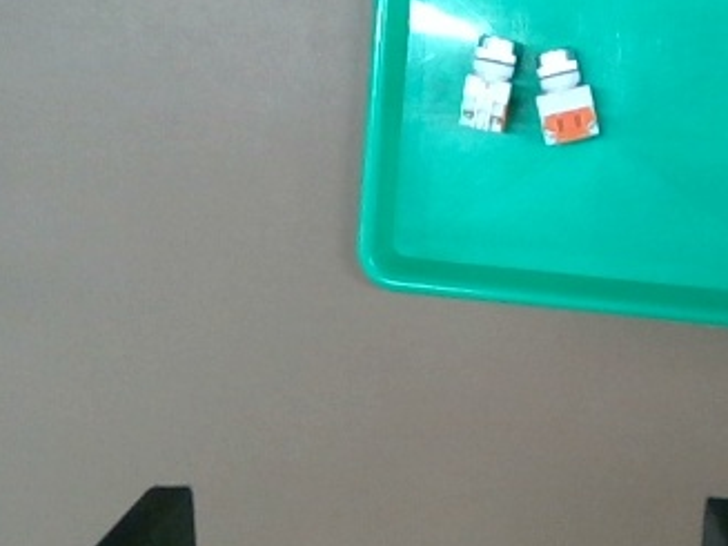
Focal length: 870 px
Estimate the camera's range to pixel (x=199, y=72).
A) 1037 millimetres B) 634 millimetres
-> B
What's the depth of pixel (x=346, y=228) in this frame?
A) 350 millimetres B) 637 millimetres
-> B
Say the depth of pixel (x=301, y=168).
A) 955 millimetres B) 279 millimetres C) 634 millimetres D) 421 millimetres
-> C
